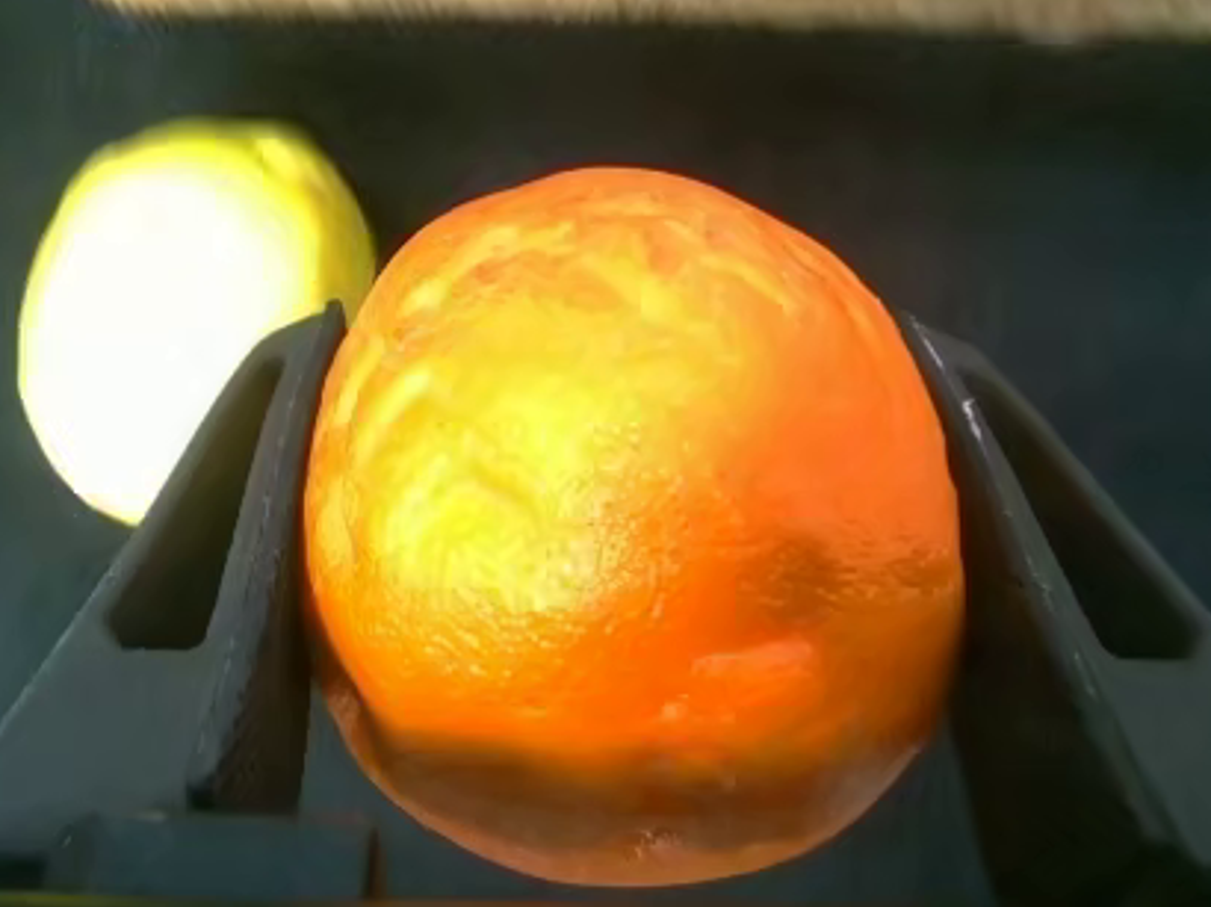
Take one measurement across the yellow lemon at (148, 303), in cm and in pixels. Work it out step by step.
Physical size ≈ 7.4 cm
Endpoints: (28, 423), (312, 143)
Size in the image = √((312 - 28)² + (423 - 143)²) = 399 px
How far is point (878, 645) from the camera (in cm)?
8.6
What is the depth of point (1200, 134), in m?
0.202
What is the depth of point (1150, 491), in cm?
22.2
